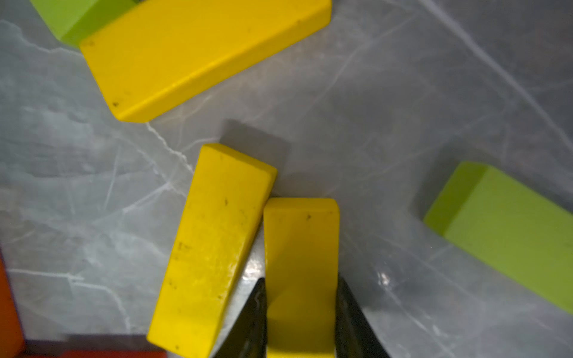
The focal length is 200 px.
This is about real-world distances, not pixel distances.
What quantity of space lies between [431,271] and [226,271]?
93 mm

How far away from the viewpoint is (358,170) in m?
0.089

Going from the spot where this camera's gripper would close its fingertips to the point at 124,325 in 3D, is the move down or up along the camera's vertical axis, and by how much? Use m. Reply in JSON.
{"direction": "down", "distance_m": 0.026}

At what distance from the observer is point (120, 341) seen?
0.363ft

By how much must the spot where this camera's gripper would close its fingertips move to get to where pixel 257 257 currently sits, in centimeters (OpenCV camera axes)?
(-1.8, -1.3, 0.3)

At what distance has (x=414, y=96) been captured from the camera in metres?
0.083

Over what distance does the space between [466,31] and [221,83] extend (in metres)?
0.100

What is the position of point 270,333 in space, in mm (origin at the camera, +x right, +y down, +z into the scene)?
(-10, 60, 81)

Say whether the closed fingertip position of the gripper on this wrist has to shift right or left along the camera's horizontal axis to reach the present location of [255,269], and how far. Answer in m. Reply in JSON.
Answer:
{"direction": "left", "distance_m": 0.020}

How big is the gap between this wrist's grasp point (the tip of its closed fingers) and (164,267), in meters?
0.068

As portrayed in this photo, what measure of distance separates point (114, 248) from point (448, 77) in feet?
0.563

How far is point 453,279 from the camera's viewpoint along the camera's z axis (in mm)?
93

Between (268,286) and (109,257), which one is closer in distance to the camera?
(268,286)

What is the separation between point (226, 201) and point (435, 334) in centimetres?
11.6

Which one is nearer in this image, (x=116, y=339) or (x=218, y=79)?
(x=218, y=79)

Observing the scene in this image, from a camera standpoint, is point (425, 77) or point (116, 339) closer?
point (425, 77)

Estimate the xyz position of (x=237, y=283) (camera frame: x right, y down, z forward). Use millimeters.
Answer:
(-27, 48, 95)

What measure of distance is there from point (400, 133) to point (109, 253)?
15.2 cm

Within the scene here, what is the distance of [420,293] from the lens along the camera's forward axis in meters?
0.095

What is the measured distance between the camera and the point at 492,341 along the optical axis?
0.315 feet

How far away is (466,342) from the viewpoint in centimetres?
9.7

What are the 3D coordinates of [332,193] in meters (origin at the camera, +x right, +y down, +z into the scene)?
(0.017, 0.008, 0.091)

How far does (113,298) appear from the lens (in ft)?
0.351

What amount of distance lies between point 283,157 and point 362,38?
56mm

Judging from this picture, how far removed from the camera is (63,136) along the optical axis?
0.314 feet
